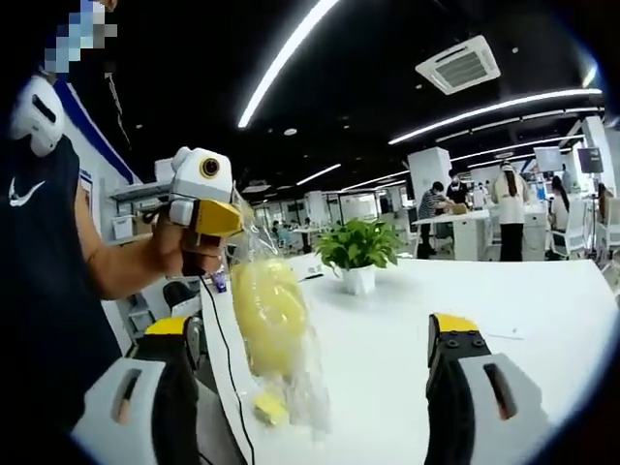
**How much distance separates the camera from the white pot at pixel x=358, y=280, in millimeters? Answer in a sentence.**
Seen from the camera, the white pot at pixel x=358, y=280 lies at a depth of 812 mm.

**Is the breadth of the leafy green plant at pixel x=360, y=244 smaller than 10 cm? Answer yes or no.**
No.

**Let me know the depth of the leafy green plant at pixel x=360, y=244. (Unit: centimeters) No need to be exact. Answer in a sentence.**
The leafy green plant at pixel x=360, y=244 lies at roughly 78 cm from the camera.

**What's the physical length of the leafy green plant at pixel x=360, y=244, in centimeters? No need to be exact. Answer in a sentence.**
The actual length of the leafy green plant at pixel x=360, y=244 is close to 35 cm.

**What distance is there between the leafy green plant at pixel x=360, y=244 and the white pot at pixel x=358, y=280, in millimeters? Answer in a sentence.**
A string stretched from the leafy green plant at pixel x=360, y=244 to the white pot at pixel x=358, y=280 would measure 155 mm.

